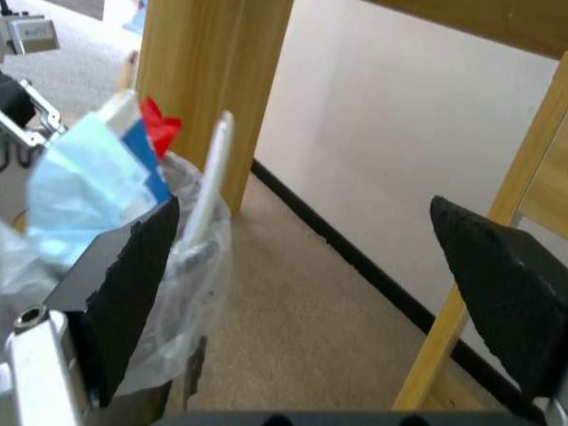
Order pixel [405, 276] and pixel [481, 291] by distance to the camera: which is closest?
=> pixel [481, 291]
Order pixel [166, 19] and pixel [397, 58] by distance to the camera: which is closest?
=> pixel [166, 19]
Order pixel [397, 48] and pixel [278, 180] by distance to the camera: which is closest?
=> pixel [397, 48]
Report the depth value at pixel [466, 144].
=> 91.6 centimeters
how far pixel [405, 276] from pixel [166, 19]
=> 90.8 centimeters
